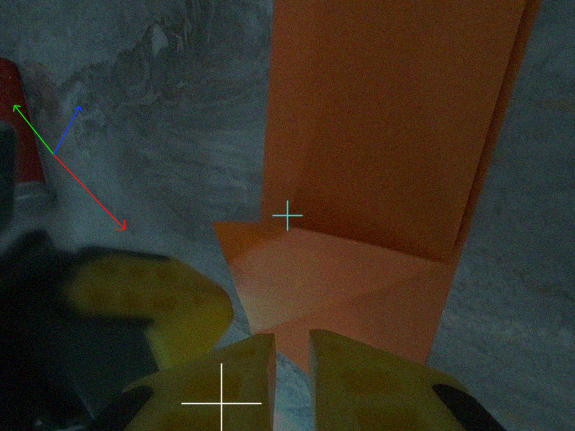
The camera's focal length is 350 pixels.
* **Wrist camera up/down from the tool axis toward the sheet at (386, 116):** Up
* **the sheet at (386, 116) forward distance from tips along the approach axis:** 2.3 in
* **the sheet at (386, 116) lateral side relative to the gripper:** Right
